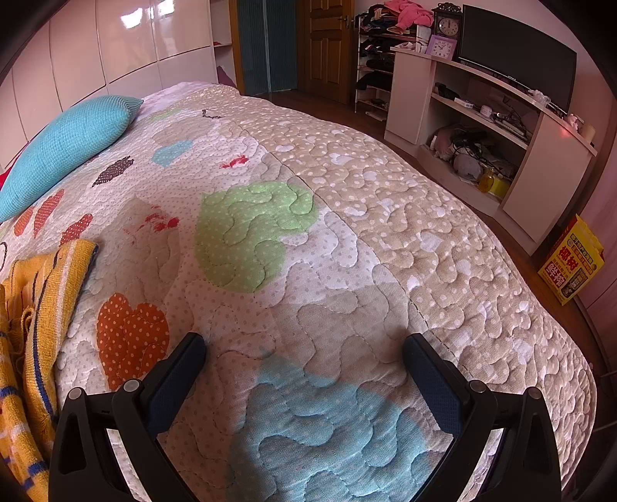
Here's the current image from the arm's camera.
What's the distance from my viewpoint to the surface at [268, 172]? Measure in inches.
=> It's roughly 6.8 in from the lens.
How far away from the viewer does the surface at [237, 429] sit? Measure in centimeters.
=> Roughly 7.8 cm.
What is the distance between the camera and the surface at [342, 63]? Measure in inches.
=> Somewhere near 63.9 in.
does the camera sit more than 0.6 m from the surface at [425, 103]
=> Yes
